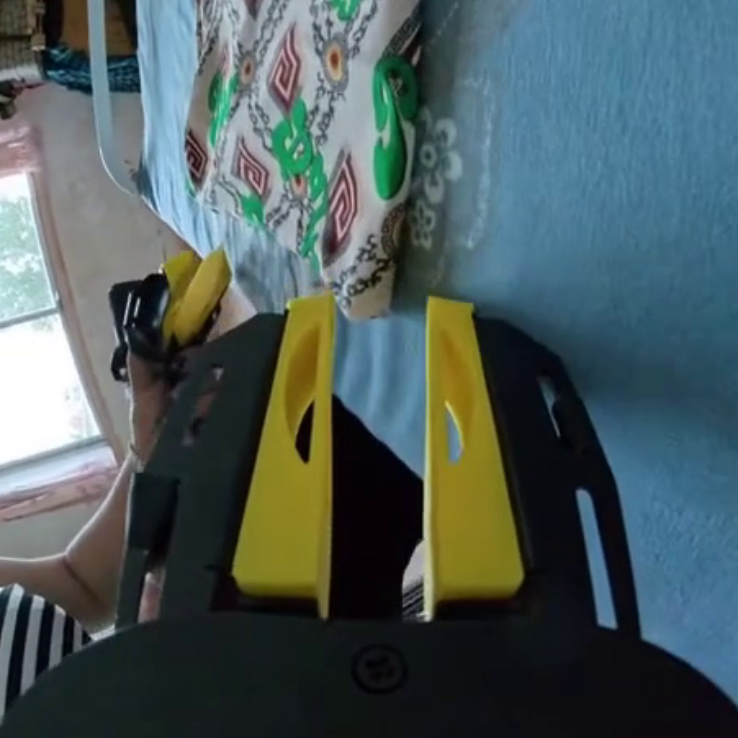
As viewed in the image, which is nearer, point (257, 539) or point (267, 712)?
point (267, 712)

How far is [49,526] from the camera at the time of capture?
137.62 inches

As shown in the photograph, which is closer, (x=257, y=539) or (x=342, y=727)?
(x=342, y=727)

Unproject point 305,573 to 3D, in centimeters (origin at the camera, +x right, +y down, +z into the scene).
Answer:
(-1.0, 3.0, 6.5)

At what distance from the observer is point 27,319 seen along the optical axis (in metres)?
2.989

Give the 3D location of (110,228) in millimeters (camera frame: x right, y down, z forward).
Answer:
(-1837, -944, 2840)

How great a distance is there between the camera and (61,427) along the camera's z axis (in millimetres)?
3584

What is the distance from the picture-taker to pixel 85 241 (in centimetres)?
279.1

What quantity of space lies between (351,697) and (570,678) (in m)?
0.026

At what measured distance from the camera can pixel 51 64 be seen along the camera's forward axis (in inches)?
63.36

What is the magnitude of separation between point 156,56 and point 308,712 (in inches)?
32.86

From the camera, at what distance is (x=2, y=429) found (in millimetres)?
3290

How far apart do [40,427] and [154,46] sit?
13.189 ft

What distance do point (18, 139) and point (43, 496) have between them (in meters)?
2.899

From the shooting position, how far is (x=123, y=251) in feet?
9.783

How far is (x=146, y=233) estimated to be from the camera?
299.8 centimetres

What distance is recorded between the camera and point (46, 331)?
3.106 m

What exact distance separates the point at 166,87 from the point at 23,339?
136.48 inches

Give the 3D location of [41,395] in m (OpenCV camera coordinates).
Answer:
(-2.777, 0.290, 3.349)

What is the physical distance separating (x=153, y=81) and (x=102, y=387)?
3404mm
